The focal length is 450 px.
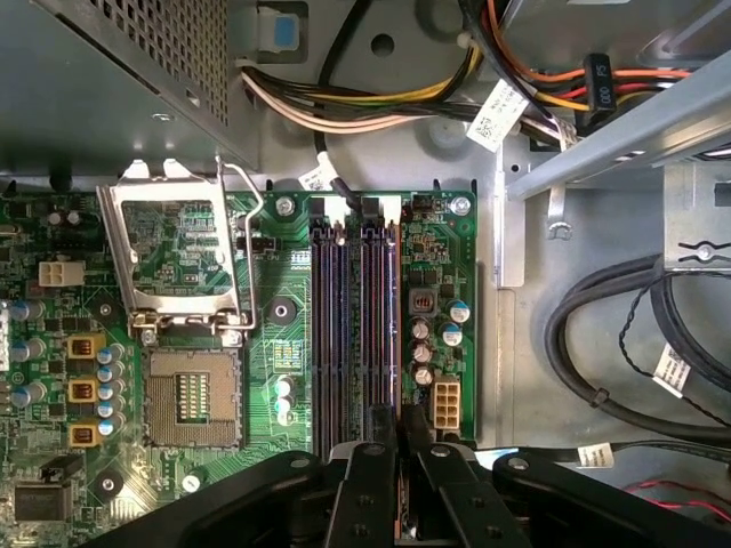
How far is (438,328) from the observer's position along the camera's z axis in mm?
183

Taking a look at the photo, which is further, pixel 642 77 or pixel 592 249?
pixel 592 249

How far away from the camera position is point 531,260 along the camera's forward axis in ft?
0.66

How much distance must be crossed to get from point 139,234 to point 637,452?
0.767 ft

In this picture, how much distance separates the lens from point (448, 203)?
0.610ft

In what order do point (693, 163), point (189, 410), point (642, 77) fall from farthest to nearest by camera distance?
point (189, 410) → point (642, 77) → point (693, 163)

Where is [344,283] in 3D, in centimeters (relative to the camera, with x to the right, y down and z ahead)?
(-0.9, 0.2, 18.3)

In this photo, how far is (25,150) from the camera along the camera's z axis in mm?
156

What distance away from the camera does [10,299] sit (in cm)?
19.0

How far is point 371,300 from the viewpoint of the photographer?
0.18 m

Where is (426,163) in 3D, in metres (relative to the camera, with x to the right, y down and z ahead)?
(0.026, -0.050, 0.196)

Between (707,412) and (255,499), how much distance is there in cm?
19.4

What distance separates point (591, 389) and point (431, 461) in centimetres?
11.1

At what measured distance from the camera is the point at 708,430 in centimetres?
17.1

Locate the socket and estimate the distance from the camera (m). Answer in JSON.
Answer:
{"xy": [189, 394], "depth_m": 0.190}

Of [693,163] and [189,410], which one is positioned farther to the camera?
[189,410]

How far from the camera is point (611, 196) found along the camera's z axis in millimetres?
197

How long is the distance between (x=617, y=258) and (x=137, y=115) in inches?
7.57
